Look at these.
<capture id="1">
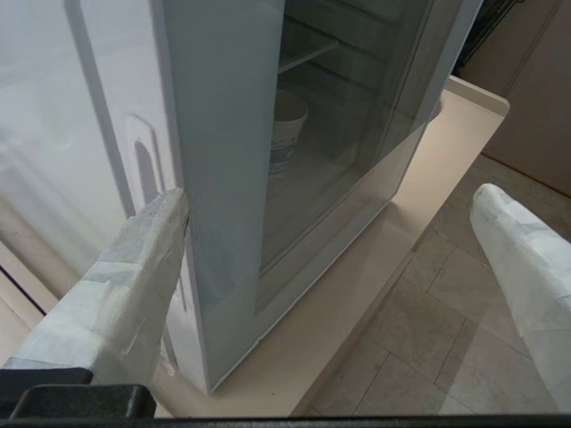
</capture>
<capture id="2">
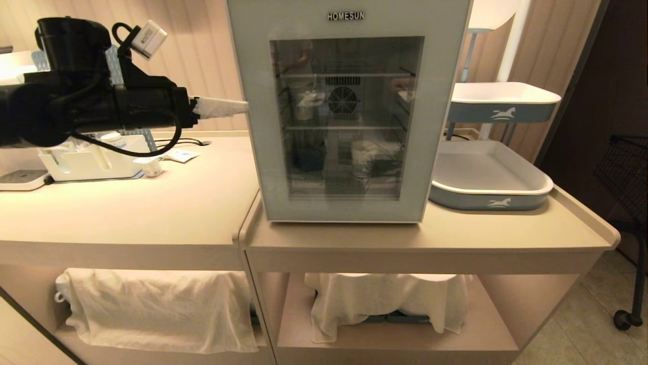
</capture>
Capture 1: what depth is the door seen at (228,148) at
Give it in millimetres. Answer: 171mm
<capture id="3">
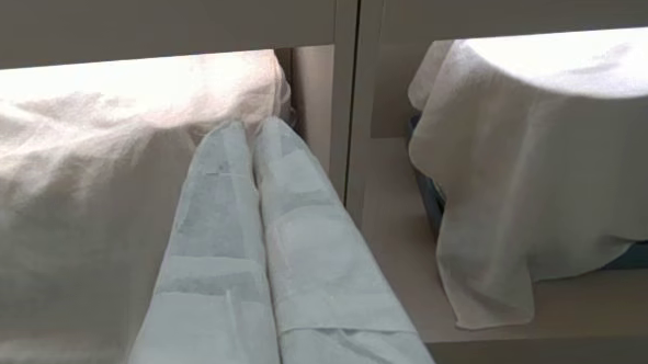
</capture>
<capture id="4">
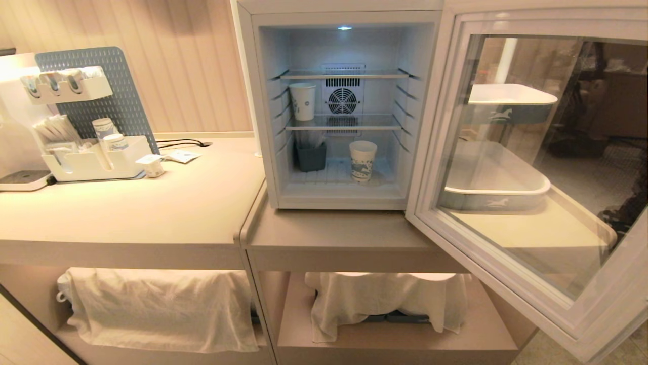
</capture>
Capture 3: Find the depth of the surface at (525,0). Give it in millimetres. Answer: 516mm
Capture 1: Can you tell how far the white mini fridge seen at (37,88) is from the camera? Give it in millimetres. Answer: 199mm
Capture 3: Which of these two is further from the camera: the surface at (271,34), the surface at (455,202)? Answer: the surface at (455,202)
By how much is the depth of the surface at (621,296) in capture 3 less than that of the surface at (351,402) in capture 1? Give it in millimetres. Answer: 379mm
